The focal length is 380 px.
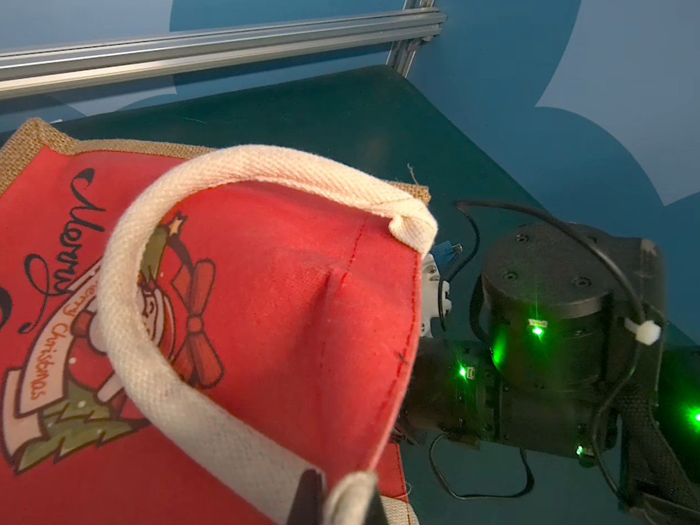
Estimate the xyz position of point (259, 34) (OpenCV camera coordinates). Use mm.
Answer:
(-123, -284, 490)

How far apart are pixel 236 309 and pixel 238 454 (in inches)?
2.14

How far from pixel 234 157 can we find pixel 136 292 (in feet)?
0.233

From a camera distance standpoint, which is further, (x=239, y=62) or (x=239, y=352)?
(x=239, y=62)

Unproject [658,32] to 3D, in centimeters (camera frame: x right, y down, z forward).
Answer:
(34.7, -24.5, 44.0)

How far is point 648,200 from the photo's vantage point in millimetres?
503

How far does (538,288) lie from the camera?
16.5cm

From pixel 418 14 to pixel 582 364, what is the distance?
24.46 inches

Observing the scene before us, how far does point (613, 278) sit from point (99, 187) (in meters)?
0.280

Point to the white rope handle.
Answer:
(126,305)

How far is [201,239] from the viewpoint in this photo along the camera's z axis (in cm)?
17.2

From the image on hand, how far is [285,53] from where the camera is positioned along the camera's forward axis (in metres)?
0.520

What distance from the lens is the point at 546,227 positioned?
18.9 centimetres

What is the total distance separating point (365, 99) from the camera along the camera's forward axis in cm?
59.1

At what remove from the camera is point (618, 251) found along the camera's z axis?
0.171 metres

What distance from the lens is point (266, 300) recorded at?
154mm

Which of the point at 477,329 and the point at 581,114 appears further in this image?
the point at 581,114

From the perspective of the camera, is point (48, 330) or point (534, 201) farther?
point (534, 201)
